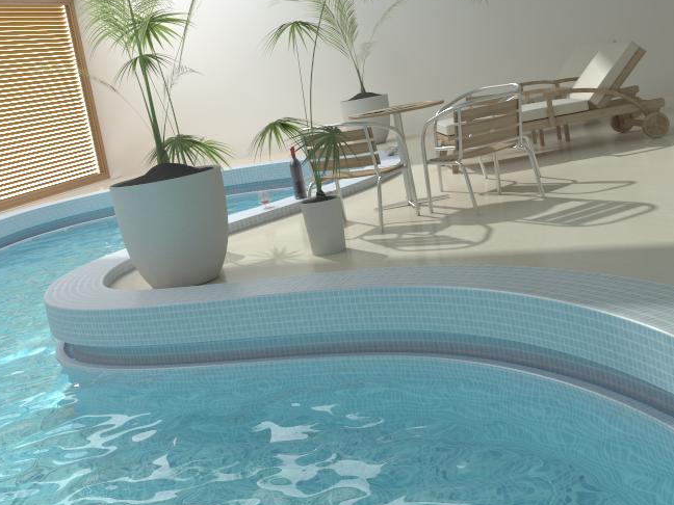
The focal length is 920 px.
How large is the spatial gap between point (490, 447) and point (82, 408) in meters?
2.03

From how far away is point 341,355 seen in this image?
4375 mm

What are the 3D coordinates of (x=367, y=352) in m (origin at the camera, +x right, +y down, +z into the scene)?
(0.14, 0.47, 4.36)

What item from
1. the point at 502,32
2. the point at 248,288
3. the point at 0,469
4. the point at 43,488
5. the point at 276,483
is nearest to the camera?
the point at 276,483

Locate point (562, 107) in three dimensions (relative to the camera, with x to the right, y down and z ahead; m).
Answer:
(1.95, -1.26, 8.05)

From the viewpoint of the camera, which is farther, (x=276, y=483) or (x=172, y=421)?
(x=172, y=421)

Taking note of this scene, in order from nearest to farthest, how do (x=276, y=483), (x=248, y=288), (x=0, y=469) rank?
(x=276, y=483) → (x=0, y=469) → (x=248, y=288)

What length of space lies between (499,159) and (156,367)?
4.75m

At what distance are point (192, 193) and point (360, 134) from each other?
1341mm

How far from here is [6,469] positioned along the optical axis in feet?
12.1

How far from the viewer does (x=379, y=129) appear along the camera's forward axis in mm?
12307

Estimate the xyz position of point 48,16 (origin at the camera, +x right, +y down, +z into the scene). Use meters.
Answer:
(-4.62, -3.78, 14.37)

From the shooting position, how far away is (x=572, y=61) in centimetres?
1038

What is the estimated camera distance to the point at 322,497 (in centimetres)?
299

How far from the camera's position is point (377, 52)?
1318cm

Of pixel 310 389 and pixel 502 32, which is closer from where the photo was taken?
pixel 310 389

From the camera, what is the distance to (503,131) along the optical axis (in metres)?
6.10

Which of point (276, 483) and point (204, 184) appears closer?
point (276, 483)

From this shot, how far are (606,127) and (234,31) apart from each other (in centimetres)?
639

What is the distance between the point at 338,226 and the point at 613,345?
2.48m

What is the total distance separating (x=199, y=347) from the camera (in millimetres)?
4693

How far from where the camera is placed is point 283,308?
4399mm

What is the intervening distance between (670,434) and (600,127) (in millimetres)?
7113
